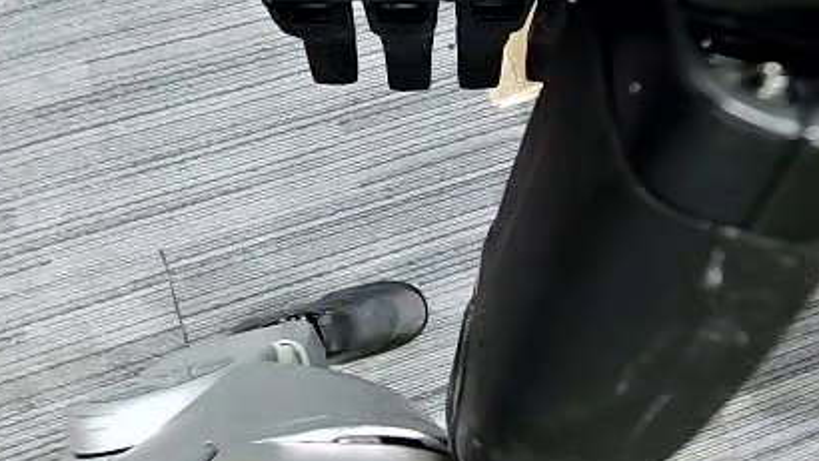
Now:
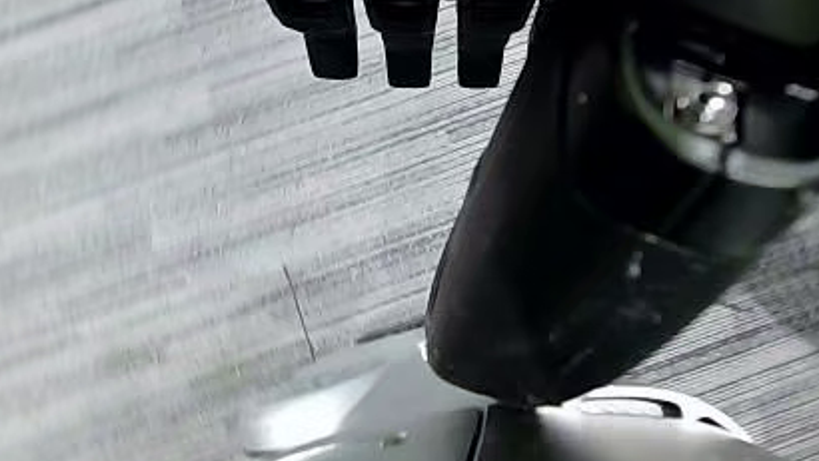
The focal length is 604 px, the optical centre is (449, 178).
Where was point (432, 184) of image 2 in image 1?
[322, 174]
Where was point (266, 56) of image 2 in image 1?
[153, 33]
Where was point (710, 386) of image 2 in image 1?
hidden
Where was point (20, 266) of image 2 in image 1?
out of view
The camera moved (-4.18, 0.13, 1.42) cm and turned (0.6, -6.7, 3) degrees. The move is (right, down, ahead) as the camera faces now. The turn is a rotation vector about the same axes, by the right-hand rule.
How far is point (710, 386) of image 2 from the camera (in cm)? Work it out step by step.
In image 1: hidden, so can't triangulate
Depth ≈ 57.6 cm
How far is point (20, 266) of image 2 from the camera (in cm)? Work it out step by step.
In image 1: out of view, so can't triangulate
Depth ≈ 62.1 cm
